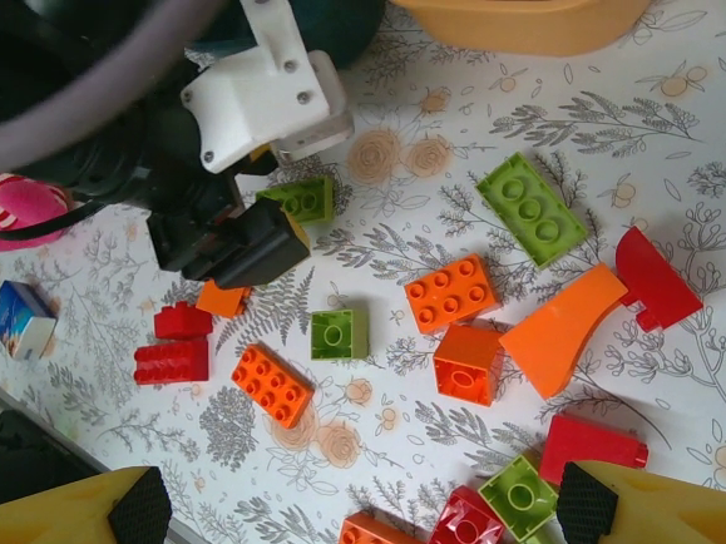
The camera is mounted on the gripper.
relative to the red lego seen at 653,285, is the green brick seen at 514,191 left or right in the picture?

left

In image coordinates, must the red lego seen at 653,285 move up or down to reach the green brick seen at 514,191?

up

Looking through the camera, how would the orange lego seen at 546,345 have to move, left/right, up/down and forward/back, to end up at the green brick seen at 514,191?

left: 0.3 cm, up: 8.6 cm, forward: 4.0 cm

